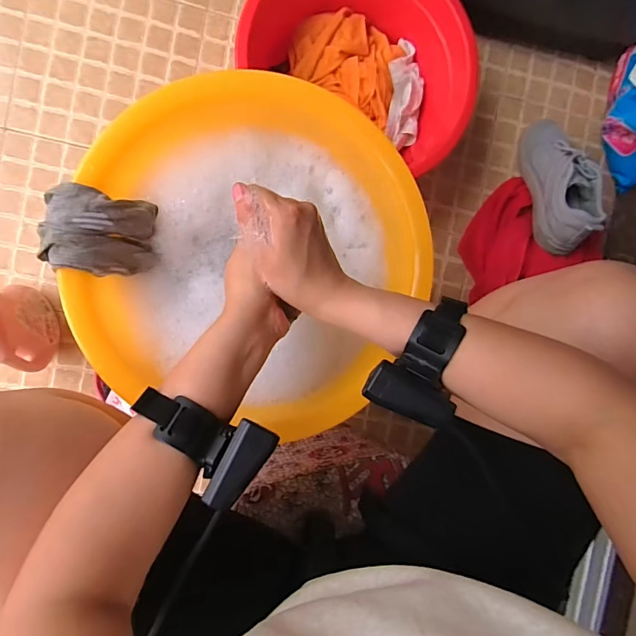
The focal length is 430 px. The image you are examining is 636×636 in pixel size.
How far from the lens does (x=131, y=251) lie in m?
0.46

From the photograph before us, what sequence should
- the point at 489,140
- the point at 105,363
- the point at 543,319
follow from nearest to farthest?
the point at 543,319 → the point at 105,363 → the point at 489,140

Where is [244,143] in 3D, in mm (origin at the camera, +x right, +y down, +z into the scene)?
(-85, -197, 492)

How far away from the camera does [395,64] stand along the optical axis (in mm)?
804

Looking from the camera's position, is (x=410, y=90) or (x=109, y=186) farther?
(x=410, y=90)

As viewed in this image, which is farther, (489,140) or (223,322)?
(489,140)

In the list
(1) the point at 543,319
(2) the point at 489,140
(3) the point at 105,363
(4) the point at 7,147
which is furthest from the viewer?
(2) the point at 489,140

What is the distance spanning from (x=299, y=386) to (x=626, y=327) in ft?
1.06

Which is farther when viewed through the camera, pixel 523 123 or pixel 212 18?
pixel 523 123

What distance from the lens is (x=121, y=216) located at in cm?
43.6

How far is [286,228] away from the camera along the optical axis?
34.8 cm

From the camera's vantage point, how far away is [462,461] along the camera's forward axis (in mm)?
474

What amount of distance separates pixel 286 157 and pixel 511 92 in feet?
2.09

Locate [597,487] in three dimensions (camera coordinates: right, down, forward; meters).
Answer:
(0.182, 0.111, 0.286)

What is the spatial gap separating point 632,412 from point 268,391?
345 millimetres

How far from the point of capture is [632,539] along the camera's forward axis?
0.830 feet

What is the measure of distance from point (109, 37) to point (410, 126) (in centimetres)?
57.1

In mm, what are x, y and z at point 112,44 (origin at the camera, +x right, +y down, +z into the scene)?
(-374, -496, 781)

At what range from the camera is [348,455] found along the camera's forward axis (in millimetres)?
594

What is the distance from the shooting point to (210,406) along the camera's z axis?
0.33m

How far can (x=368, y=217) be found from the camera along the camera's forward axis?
540 mm

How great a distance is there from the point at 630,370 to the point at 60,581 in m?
0.42

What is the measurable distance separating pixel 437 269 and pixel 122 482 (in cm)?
74.3
